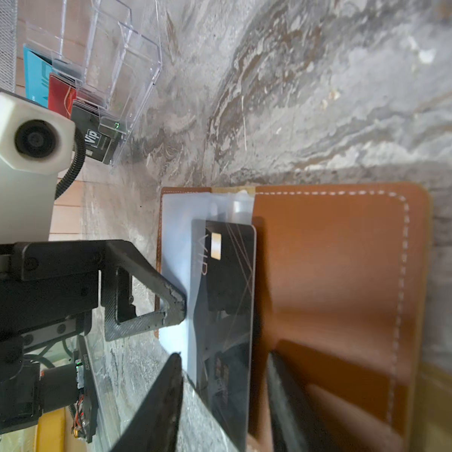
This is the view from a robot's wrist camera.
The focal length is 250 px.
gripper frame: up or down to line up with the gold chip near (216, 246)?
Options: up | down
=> up
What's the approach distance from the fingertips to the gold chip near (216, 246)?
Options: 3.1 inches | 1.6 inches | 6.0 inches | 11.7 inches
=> 1.6 inches
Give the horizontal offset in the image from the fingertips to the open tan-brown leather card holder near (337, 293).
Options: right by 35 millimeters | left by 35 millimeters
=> right by 35 millimeters
